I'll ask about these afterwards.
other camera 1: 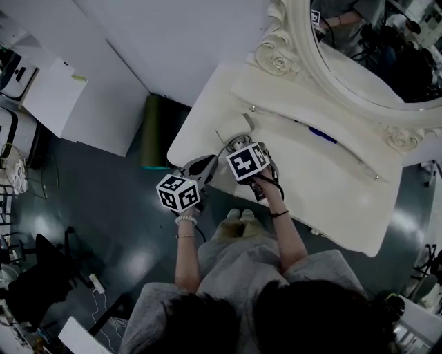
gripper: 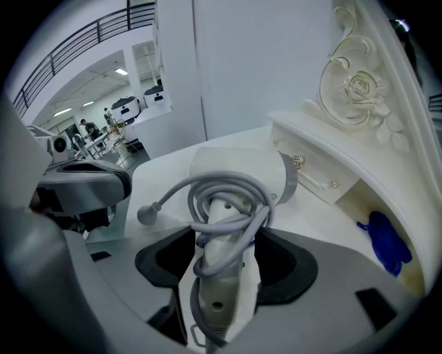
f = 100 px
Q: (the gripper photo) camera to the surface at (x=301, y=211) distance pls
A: I'd say 12.8 centimeters.
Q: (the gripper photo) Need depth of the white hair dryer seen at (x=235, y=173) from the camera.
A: It's 7.0 centimeters away.
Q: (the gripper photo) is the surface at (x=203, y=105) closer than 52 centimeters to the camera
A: Nope.
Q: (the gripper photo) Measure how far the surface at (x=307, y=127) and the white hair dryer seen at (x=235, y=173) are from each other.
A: Approximately 15.0 centimeters.
